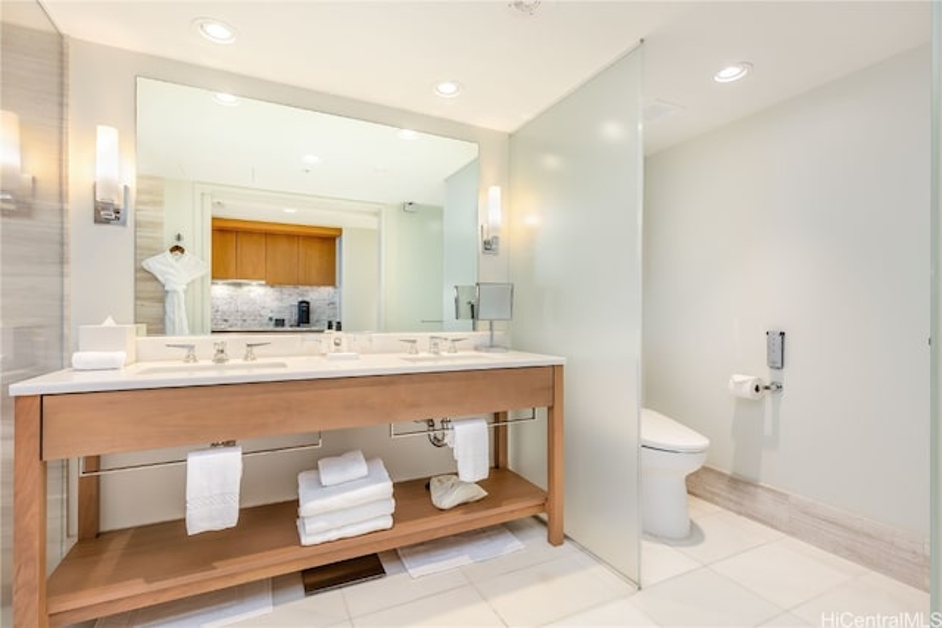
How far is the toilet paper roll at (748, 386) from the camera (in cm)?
220.7
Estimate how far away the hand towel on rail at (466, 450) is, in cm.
184.0
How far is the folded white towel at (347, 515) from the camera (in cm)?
166.9
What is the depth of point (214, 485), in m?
1.395
